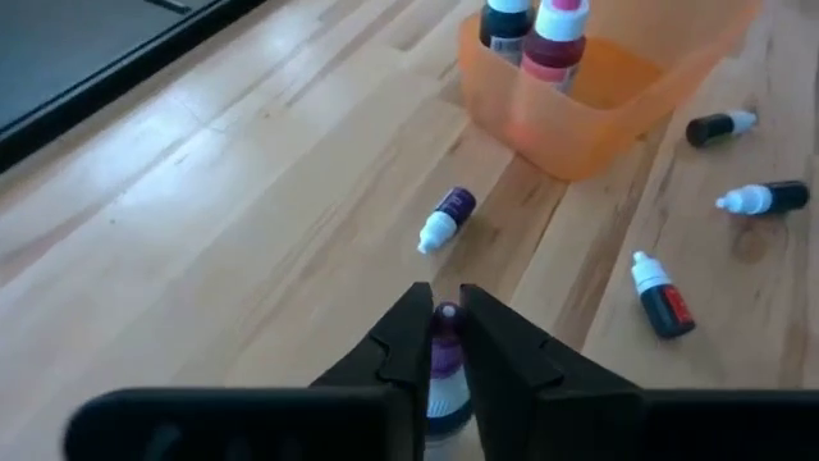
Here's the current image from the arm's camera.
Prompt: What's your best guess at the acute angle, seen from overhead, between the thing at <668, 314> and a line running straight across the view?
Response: 81°

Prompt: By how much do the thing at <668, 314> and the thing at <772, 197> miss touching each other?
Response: 75 mm

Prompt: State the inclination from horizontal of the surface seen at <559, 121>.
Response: 87°

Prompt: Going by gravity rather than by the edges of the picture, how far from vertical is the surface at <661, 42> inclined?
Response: 17°

